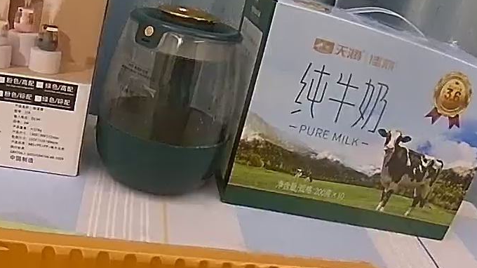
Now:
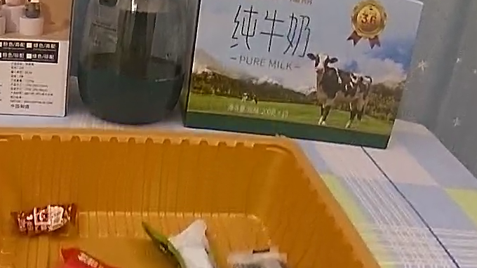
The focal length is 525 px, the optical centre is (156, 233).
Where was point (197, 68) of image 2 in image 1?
[247, 134]
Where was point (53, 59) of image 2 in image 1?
[69, 106]
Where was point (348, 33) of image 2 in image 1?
[428, 109]
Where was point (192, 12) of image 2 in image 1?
[249, 65]
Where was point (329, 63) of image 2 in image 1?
[401, 142]
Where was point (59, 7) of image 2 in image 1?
[83, 40]
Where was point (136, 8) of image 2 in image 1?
[180, 52]
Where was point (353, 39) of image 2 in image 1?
[431, 117]
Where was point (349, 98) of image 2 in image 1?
[415, 183]
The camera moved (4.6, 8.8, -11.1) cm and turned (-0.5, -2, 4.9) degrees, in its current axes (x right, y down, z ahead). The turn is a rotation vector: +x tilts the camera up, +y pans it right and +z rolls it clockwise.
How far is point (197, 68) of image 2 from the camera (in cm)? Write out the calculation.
Match in image 1: (247, 134)
Lens distortion: too large to triangulate
Depth by eye ≈ 58.6 cm
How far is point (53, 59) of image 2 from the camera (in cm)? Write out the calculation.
Match in image 1: (69, 106)
Lens distortion: too large to triangulate
Depth by eye ≈ 57.5 cm
